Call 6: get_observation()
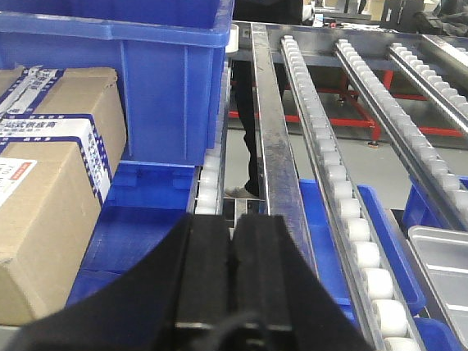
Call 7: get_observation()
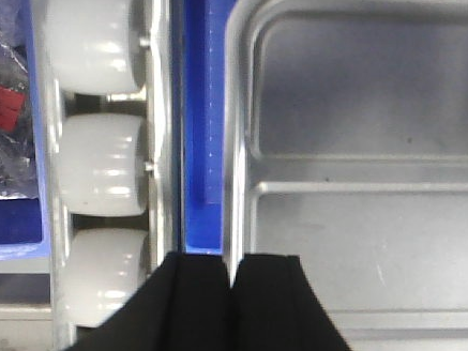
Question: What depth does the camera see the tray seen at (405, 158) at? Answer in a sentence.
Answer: The tray seen at (405, 158) lies at roughly 14.2 centimetres from the camera.

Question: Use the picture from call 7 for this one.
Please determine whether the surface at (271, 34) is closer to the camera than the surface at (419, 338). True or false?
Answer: True.

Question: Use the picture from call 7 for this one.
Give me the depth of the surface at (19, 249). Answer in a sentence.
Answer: The surface at (19, 249) appears at a camera distance of 56.3 centimetres.

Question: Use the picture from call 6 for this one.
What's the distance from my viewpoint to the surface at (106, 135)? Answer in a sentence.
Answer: The camera sees the surface at (106, 135) at a depth of 39.1 centimetres.

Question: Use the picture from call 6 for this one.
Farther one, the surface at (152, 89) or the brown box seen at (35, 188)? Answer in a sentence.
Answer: Looking at the surface at (152, 89) and the brown box seen at (35, 188), the one further back is the surface at (152, 89).

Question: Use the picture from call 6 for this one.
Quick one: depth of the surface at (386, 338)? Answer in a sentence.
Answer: From the lens, the surface at (386, 338) is about 33.0 centimetres away.

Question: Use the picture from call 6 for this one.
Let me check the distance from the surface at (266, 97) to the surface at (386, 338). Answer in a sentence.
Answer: The straight-line distance between the surface at (266, 97) and the surface at (386, 338) is 43.0 centimetres.

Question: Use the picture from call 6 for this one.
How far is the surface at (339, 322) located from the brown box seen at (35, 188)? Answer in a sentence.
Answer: Going straight from the surface at (339, 322) to the brown box seen at (35, 188) covers 25.0 centimetres.

